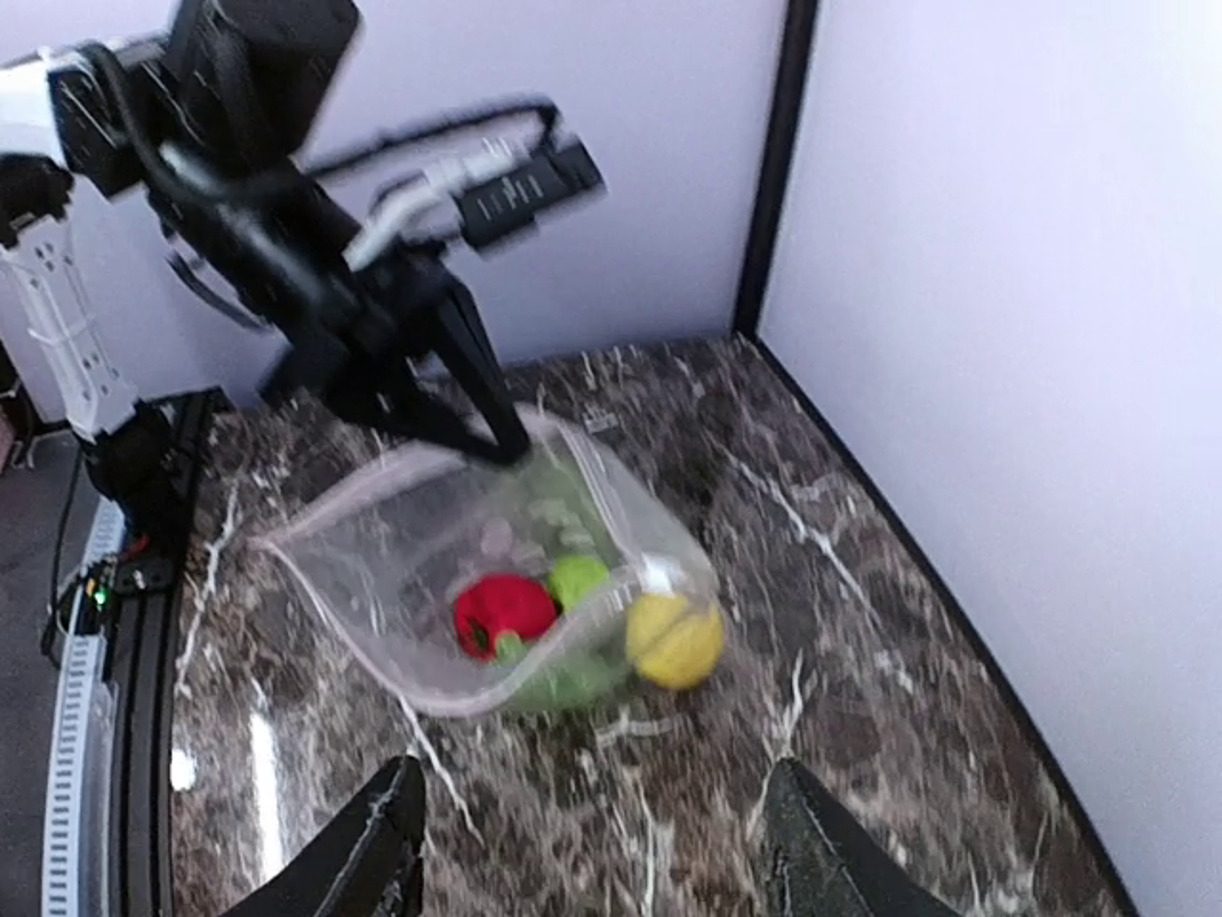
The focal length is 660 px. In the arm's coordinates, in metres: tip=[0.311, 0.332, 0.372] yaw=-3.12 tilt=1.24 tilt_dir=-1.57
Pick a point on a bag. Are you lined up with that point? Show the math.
Bag: at (382, 554)
Where the gripper would land if lowered straight down: below the image
Offset right in the image ~ -0.096 m
Offset up in the image ~ 0.158 m
Image right, in the arm's axes = (cos(yaw), sin(yaw)) = (cos(-3.12), sin(-3.12)) = (-1.000, -0.022)
Image up, in the arm's axes = (-sin(yaw), cos(yaw)) = (0.022, -1.000)
Move = offset right * image right + offset up * image up = -0.096 * (-1.000, -0.022) + 0.158 * (0.022, -1.000) = (0.099, -0.156) m
Target = tip + move = (0.311, 0.332) + (0.099, -0.156) = (0.410, 0.176) m
Distance to move = sqrt(0.099**2 + (-0.156)**2) = 0.185 m
Lined up (within 0.02 m)? 0.185 >= 0.02, so no
